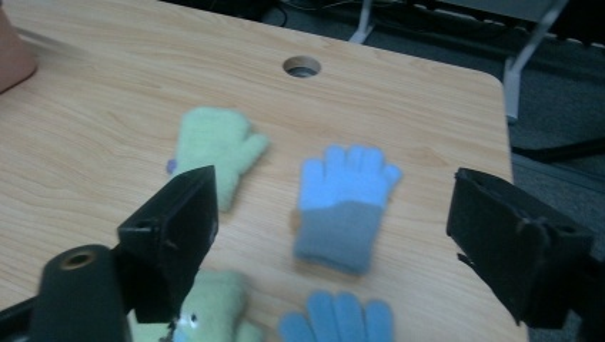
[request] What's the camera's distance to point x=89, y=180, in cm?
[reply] 27.6cm
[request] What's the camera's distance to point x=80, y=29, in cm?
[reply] 43.3cm
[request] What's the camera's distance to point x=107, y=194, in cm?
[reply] 26.8cm
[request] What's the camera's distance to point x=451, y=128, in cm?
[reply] 33.8cm
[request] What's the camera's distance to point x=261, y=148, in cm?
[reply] 29.2cm
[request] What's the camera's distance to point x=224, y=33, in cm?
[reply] 44.5cm
